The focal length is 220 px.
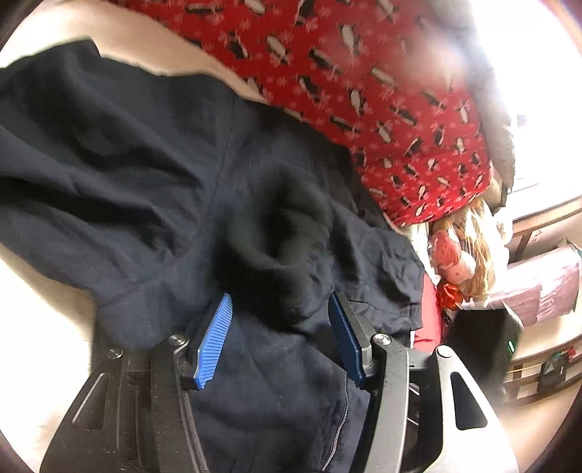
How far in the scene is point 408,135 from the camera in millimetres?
320

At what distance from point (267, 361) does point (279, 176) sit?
0.144 m

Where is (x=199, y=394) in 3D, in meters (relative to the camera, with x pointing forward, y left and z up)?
(0.099, 0.047, -0.089)

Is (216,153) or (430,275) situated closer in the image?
(216,153)

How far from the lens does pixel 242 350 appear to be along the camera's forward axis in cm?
12.9

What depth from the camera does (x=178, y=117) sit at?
0.130 meters

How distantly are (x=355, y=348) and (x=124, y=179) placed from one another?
14.2 centimetres

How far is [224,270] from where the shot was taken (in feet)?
0.453

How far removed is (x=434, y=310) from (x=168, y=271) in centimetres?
90.0

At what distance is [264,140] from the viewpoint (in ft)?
0.634

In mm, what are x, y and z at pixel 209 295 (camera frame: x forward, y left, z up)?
(127, 44, -34)

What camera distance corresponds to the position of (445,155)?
1.094 ft

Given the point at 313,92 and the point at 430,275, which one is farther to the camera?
the point at 430,275

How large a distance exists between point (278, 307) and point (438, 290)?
884 mm

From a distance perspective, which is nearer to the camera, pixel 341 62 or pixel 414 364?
pixel 414 364

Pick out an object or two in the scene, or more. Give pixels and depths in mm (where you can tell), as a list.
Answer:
- dark navy jacket (146,164): 108 mm
- bright window (538,73)

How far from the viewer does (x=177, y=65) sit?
0.166 m

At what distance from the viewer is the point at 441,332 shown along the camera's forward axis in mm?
755
